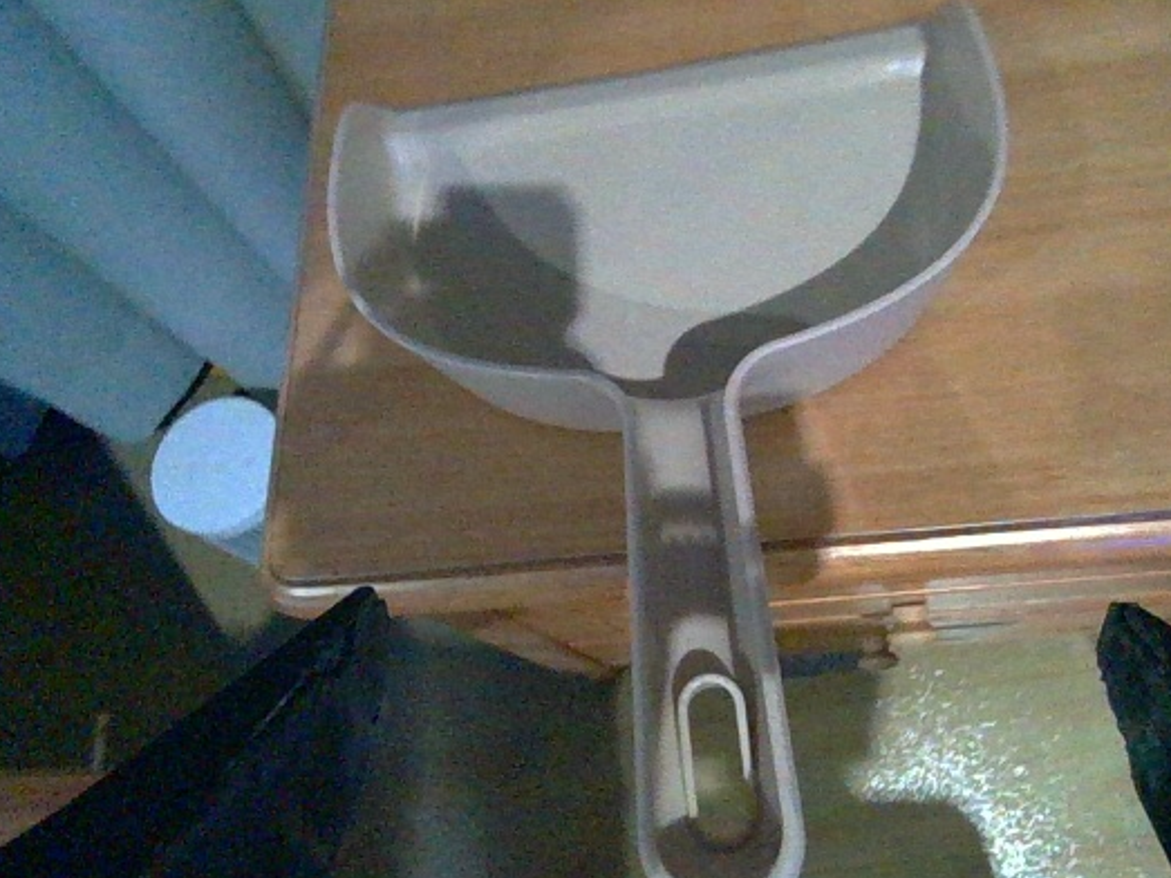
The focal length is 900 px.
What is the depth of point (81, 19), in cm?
44.3
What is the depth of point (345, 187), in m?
0.309
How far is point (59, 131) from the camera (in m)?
0.504
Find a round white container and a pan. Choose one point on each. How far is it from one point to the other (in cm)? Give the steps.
Round white container: pixel (220, 478), depth ≈ 67.2 cm
Pan: pixel (666, 227), depth ≈ 32.9 cm
Offset in the image plane ≈ 35.2 cm
Depth offset = 67.2 − 32.9 = 34.3 cm
Distance = √(offset in the image plane² + depth offset²) = √(35.2² + 34.3²) = 49.1 cm
